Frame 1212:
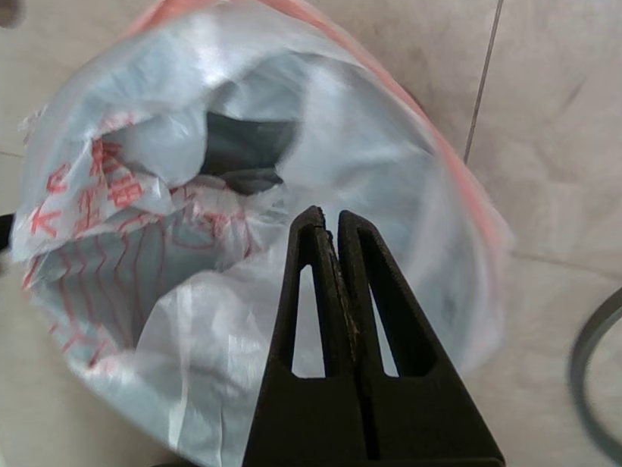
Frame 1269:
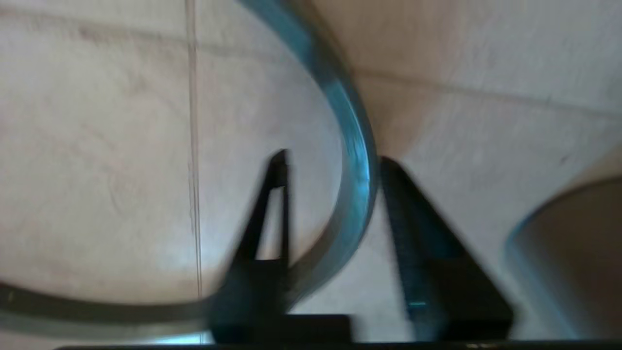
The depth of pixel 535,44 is 12cm.
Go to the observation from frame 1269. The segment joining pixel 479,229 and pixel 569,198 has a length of 5cm.
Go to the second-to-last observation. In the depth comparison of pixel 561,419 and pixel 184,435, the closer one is pixel 184,435.
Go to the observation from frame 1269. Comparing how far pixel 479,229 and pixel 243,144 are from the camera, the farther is pixel 479,229.
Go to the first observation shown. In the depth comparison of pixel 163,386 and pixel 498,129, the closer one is pixel 163,386.
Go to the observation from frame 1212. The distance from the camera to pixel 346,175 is 22cm.
